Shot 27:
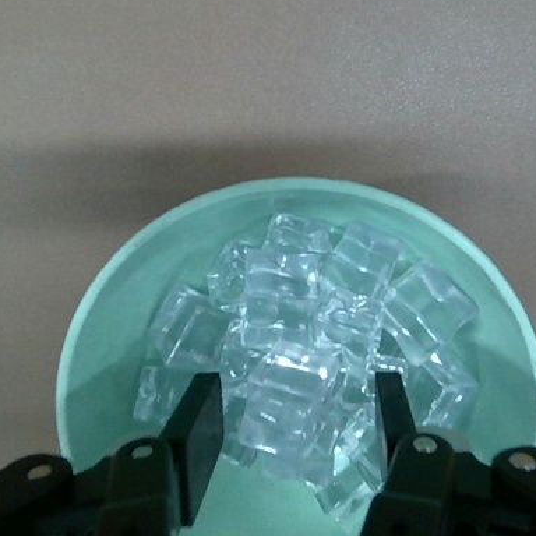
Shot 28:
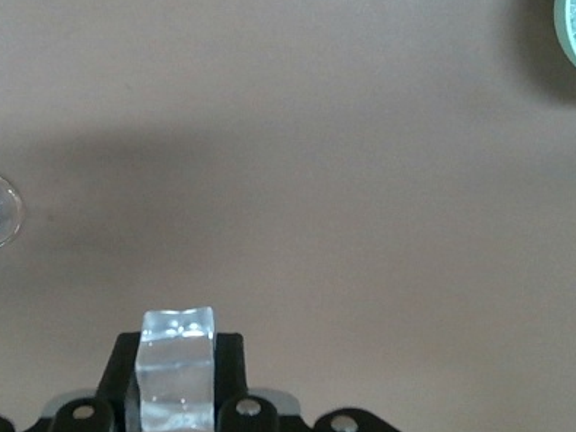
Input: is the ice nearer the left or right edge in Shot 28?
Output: left
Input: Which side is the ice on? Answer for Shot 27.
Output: right
